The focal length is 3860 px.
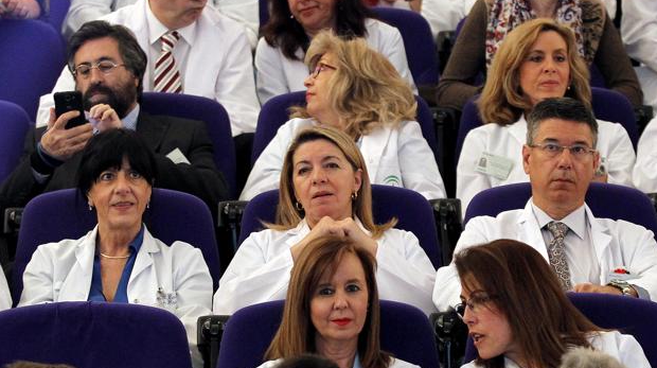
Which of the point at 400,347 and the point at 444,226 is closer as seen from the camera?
the point at 400,347

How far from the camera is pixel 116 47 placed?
11.4m

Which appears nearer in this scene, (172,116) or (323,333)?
(323,333)

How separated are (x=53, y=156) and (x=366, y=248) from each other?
2.25m

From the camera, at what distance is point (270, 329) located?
342 inches

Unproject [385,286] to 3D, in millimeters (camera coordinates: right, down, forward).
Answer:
(141, 256, 9626)

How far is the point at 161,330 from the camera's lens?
345 inches

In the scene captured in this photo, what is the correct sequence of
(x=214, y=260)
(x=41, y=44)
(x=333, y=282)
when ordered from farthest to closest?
(x=41, y=44) → (x=214, y=260) → (x=333, y=282)

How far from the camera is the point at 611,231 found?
32.6ft

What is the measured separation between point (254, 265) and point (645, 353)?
4.49 ft

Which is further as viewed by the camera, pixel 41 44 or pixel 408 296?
pixel 41 44

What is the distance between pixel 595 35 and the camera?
12.7 m

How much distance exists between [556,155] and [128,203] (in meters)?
1.11

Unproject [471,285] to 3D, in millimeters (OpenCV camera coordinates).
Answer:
(312, 223, 8463)

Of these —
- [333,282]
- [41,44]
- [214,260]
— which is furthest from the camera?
[41,44]

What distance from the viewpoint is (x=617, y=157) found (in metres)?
11.3

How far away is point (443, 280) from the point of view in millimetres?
9431

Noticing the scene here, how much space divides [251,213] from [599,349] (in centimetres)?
202

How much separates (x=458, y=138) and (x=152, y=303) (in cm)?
224

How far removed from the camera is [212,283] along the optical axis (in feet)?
32.9

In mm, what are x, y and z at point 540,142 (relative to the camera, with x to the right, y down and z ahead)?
(549, -107, 9977)

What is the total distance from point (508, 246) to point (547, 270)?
0.13m

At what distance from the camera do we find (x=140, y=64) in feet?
37.6
